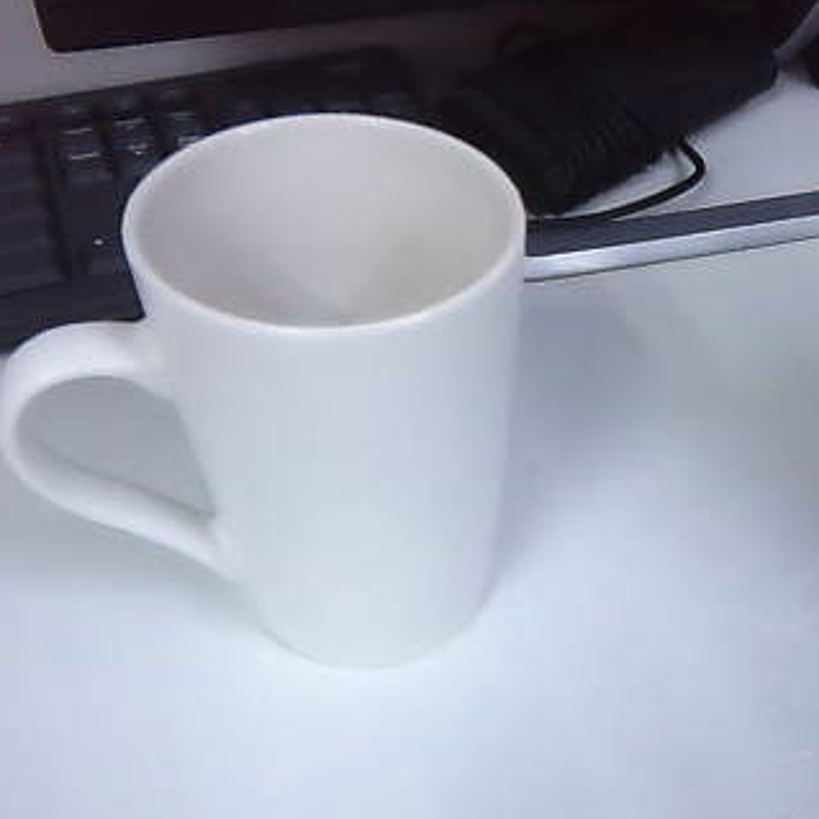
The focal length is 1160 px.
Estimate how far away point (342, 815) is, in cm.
29.4
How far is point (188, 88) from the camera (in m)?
0.470
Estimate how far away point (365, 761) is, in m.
0.305
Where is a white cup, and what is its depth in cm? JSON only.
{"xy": [324, 263], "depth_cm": 30.1}
